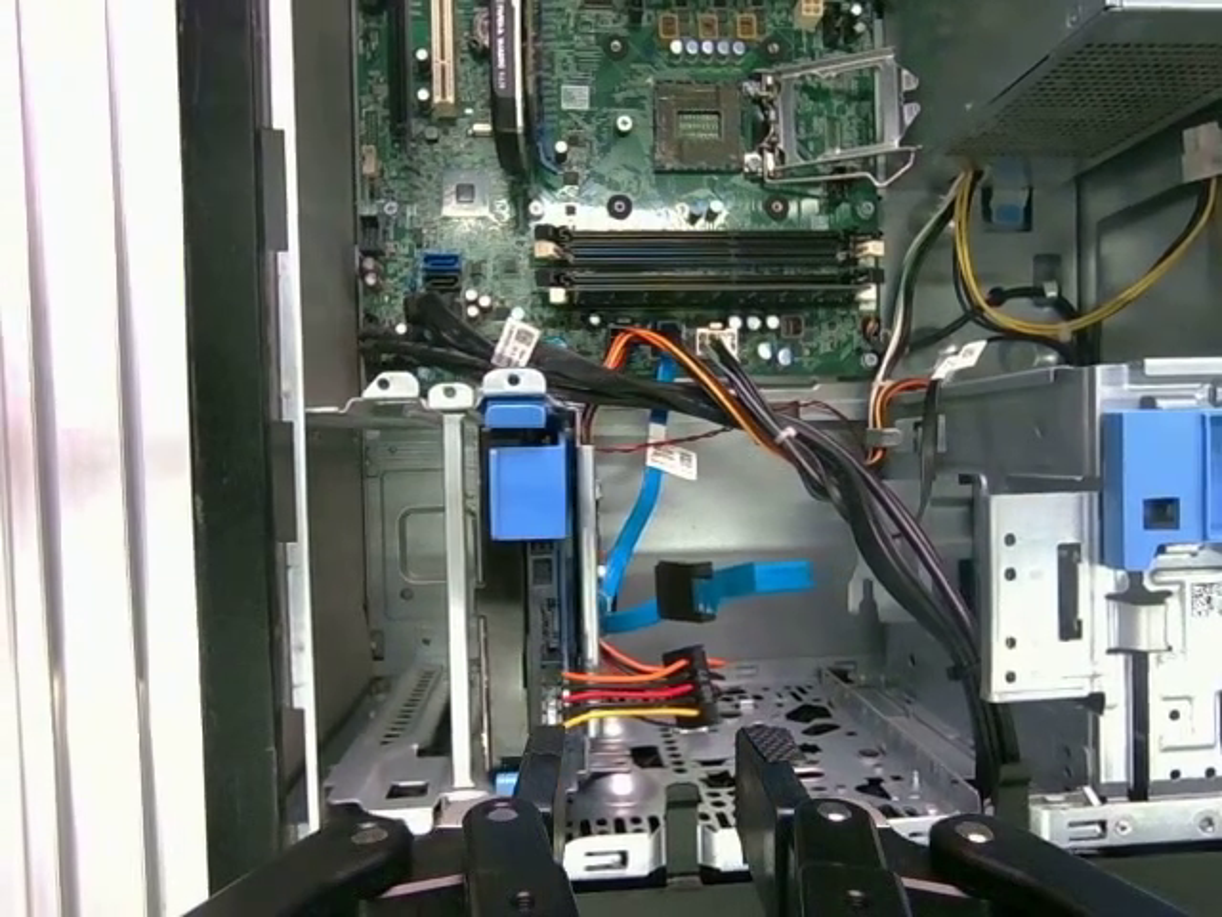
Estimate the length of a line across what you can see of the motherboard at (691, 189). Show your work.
Real span: about 24.7 cm
Opposite edges: (359, 189), (881, 189)
Span in pixels = 881 - 359 = 522 px
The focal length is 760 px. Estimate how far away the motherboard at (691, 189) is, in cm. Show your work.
Distance = focal length * real span / span in pixels = 760 * 24.7 / 522 = 36.0 cm
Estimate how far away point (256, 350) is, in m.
0.19
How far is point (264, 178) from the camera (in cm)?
19.7
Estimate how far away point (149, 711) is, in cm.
36.6
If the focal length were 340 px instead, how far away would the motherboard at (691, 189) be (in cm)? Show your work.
Distance = focal length * real span / span in pixels = 340 * 24.7 / 522 = 16.1 cm
